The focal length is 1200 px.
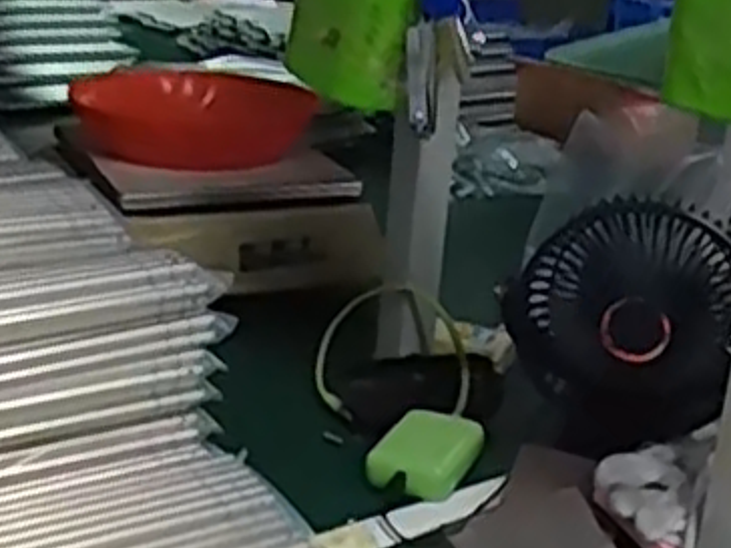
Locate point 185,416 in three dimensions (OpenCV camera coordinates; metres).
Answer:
(-0.090, 0.071, 0.604)

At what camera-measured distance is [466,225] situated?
55.48 inches

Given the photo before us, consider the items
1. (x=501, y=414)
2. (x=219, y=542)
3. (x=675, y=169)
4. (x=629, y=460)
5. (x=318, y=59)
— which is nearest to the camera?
(x=219, y=542)

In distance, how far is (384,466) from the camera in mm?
736

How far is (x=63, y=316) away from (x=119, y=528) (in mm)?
102

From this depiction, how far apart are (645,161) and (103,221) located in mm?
491

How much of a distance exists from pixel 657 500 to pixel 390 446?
174 millimetres

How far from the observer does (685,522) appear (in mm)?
649

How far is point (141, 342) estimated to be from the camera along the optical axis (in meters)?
0.585

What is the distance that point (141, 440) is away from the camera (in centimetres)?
59.7

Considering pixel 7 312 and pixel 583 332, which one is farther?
pixel 583 332

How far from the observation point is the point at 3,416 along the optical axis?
21.93 inches

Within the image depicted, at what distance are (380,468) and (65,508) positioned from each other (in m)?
0.240

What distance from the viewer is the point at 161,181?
101.7 cm

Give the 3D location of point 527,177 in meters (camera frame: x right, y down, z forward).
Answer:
(0.195, -0.116, 1.438)

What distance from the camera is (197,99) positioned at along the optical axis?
115.7 centimetres

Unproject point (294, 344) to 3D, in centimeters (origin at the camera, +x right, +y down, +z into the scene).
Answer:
(-6.1, 6.0, 102.8)

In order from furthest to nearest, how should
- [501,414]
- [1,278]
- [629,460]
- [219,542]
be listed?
1. [501,414]
2. [629,460]
3. [1,278]
4. [219,542]

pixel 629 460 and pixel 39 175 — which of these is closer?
pixel 629 460

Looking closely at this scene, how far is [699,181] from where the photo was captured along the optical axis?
3.082 feet

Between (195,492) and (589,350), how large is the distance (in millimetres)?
317

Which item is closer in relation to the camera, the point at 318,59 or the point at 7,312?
the point at 7,312

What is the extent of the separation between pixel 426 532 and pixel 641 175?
0.424m
